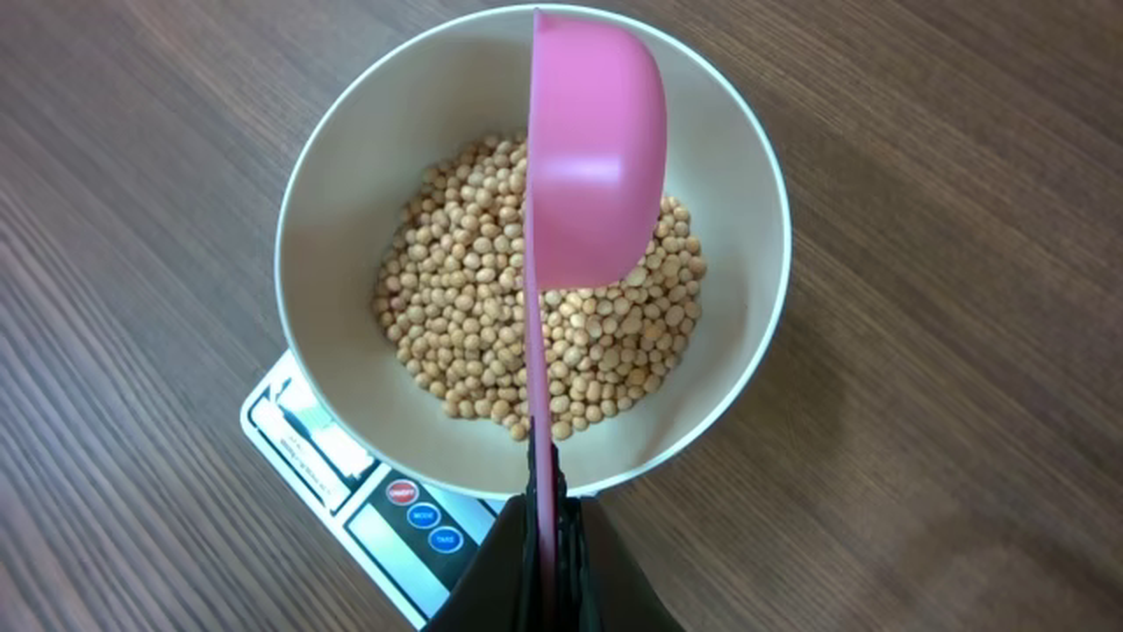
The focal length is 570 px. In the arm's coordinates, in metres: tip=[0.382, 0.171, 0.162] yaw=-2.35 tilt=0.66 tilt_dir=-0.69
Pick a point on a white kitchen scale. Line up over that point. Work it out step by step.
White kitchen scale: at (411, 527)
Where the gripper would land: (575, 490)
Gap right in the picture ≈ -0.076 m
Gap up in the picture ≈ -0.021 m
Picture right, in the arm's axes = (cos(yaw), sin(yaw)) = (cos(-2.35), sin(-2.35)) = (-0.703, -0.711)
Picture up, in the arm's axes = (-sin(yaw), cos(yaw)) = (0.711, -0.703)
Move = gap right × picture right + gap up × picture up = -0.076 × (-0.703, -0.711) + (-0.021) × (0.711, -0.703) = (0.038, 0.069) m
Target = tip + move = (0.382, 0.171) + (0.038, 0.069) = (0.420, 0.240) m
Distance to move = √(0.038² + 0.069²) = 0.079 m
Lined up to begin with (within 0.02 m)? 0.079 ≥ 0.02, so no
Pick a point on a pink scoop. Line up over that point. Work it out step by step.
Pink scoop: at (599, 102)
Where the gripper would land: (575, 490)
Gap right in the picture ≈ 0.007 m
Gap up in the picture ≈ 0.074 m
Picture right, in the arm's axes = (cos(yaw), sin(yaw)) = (cos(-2.35), sin(-2.35)) = (-0.703, -0.711)
Picture up, in the arm's axes = (-sin(yaw), cos(yaw)) = (0.711, -0.703)
Move = gap right × picture right + gap up × picture up = 0.007 × (-0.703, -0.711) + 0.074 × (0.711, -0.703) = (0.048, -0.057) m
Target = tip + move = (0.382, 0.171) + (0.048, -0.057) = (0.430, 0.114) m
Distance to move = √(0.048² + (-0.057)²) = 0.075 m
Lined up to begin with (within 0.02 m)? 0.075 ≥ 0.02, so no
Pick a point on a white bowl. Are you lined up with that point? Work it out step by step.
White bowl: at (443, 90)
Where the gripper would land: (575, 490)
Gap right in the picture ≈ -0.053 m
Gap up in the picture ≈ 0.149 m
Picture right, in the arm's axes = (cos(yaw), sin(yaw)) = (cos(-2.35), sin(-2.35)) = (-0.703, -0.711)
Picture up, in the arm's axes = (-sin(yaw), cos(yaw)) = (0.711, -0.703)
Move = gap right × picture right + gap up × picture up = -0.053 × (-0.703, -0.711) + 0.149 × (0.711, -0.703) = (0.143, -0.067) m
Target = tip + move = (0.382, 0.171) + (0.143, -0.067) = (0.525, 0.104) m
Distance to move = √(0.143² + (-0.067)²) = 0.158 m
Lined up (within 0.02 m)? 0.158 ≥ 0.02, so no
